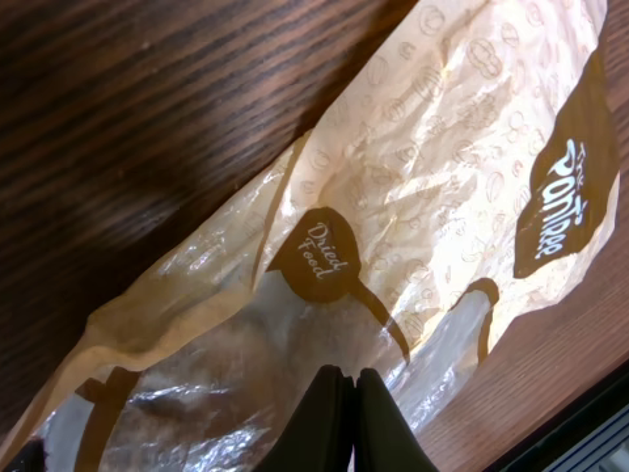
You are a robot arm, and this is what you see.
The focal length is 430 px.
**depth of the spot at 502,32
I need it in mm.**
About 103 millimetres

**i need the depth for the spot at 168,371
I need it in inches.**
About 4.5 inches

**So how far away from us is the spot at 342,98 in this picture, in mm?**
About 105 millimetres

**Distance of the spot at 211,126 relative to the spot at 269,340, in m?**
About 0.058 metres

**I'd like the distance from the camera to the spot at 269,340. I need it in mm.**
About 119 millimetres

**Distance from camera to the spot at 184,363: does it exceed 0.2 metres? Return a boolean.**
False

